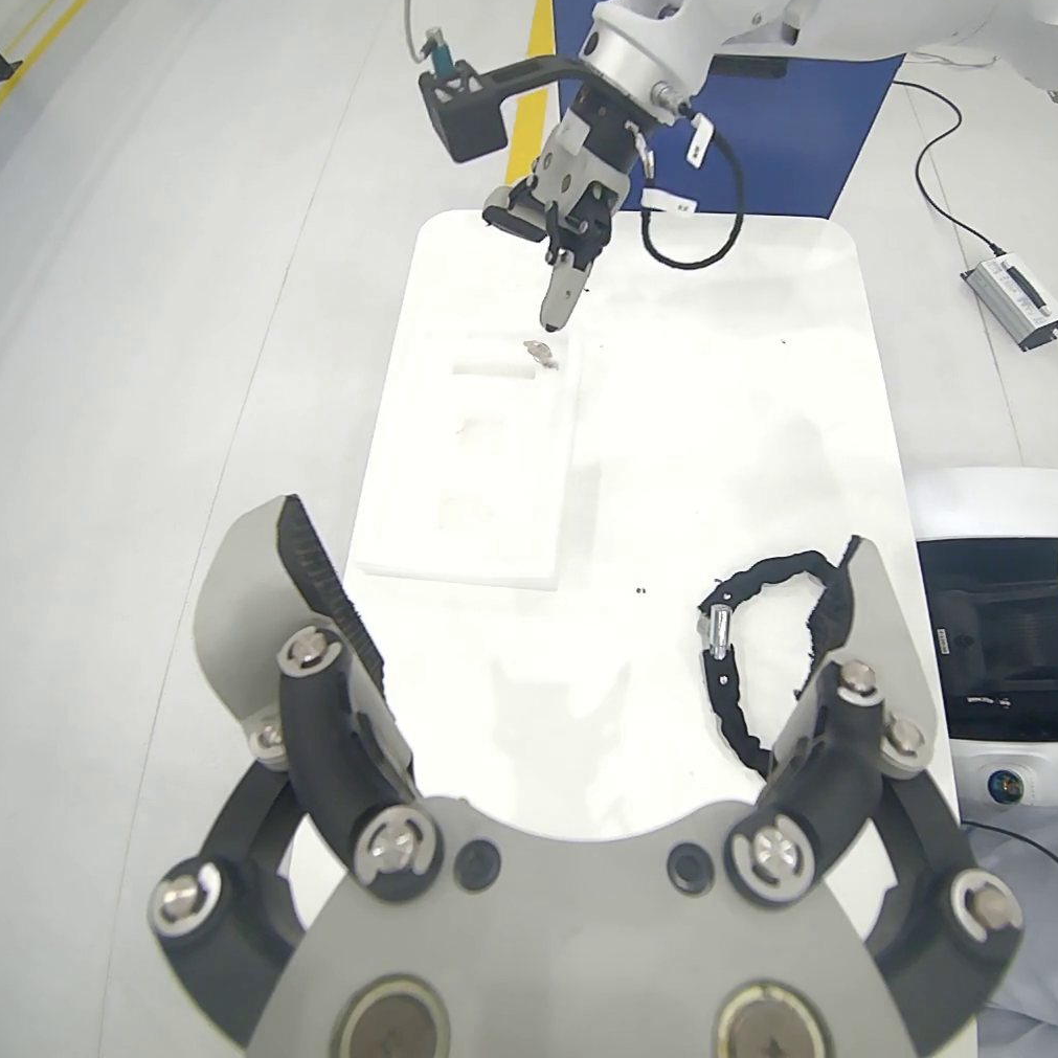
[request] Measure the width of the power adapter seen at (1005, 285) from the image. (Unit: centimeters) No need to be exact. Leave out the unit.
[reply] 15
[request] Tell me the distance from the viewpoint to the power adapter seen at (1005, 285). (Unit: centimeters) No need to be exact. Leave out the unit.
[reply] 133
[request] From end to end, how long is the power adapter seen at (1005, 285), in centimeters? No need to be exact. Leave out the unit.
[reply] 28
